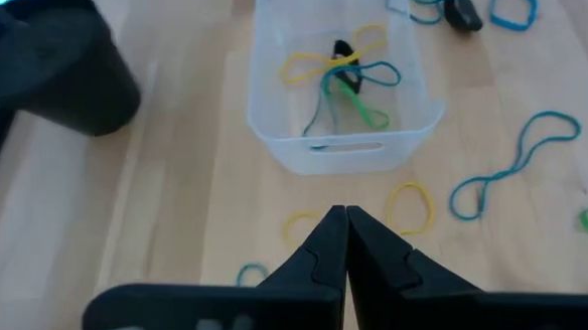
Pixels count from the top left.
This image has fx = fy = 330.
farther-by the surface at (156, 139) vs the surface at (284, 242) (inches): 2.5
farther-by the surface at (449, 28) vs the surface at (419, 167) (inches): 2.4
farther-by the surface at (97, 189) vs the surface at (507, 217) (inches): 2.6
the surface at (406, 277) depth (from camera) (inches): 2.4
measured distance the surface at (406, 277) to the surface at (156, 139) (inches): 13.1
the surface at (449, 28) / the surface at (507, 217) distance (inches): 8.5
